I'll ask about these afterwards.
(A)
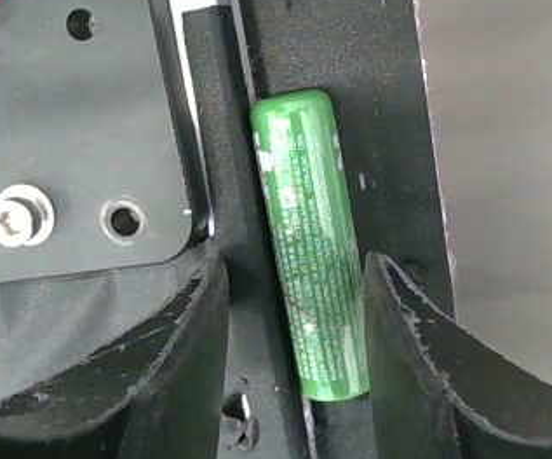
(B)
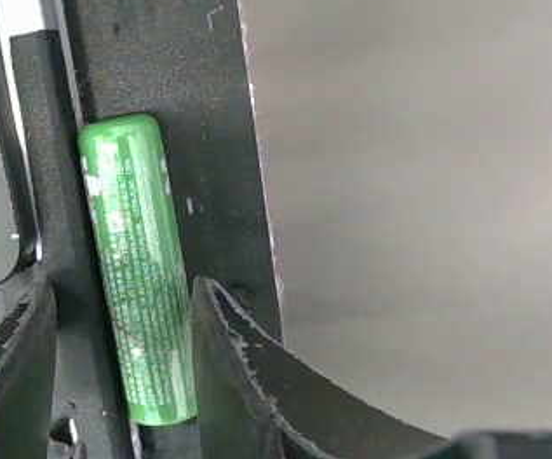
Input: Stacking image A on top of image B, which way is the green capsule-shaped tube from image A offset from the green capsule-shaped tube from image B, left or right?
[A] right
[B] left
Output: A
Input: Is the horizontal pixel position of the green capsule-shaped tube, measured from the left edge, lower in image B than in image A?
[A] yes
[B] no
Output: A
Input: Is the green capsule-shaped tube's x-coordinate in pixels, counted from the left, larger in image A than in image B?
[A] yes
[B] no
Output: A
